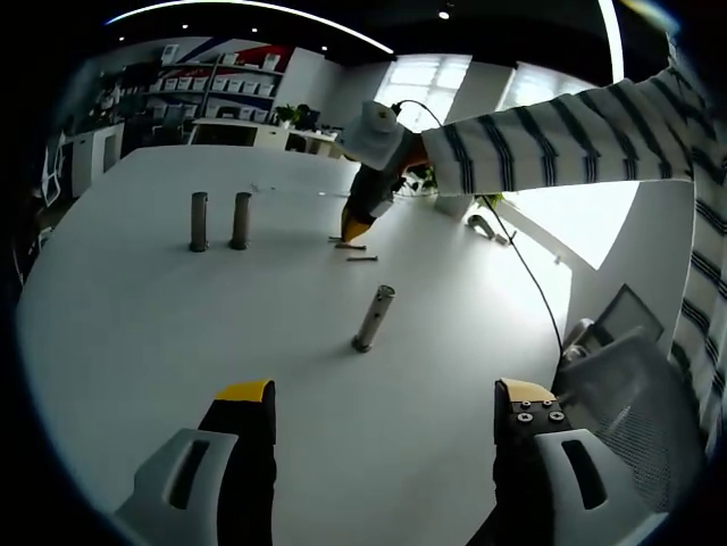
Between the spot at pixel (429, 179) and the spot at pixel (234, 236), which is further from where the shot was taken?
spot at pixel (429, 179)
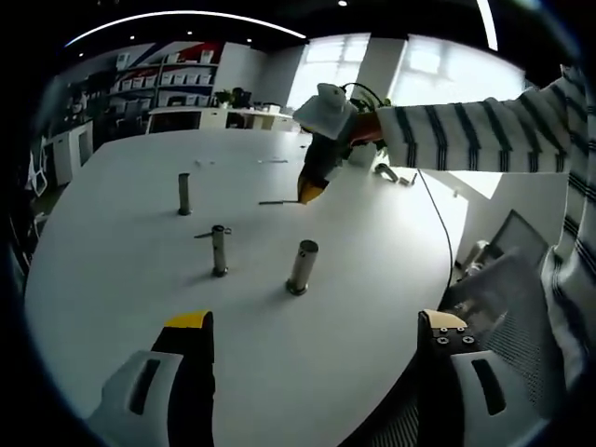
Between the spot at pixel (432, 242) and the spot at pixel (205, 264), which is further from where the shot was taken?
spot at pixel (432, 242)
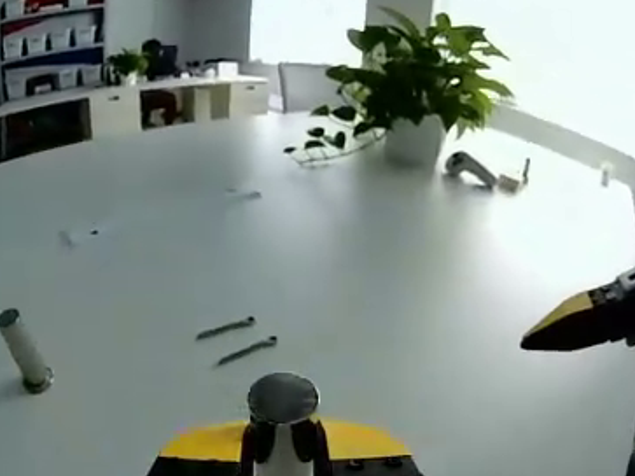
Between the spot at pixel (11, 196) and the spot at pixel (259, 109), which is further from where the shot was taken?
spot at pixel (259, 109)
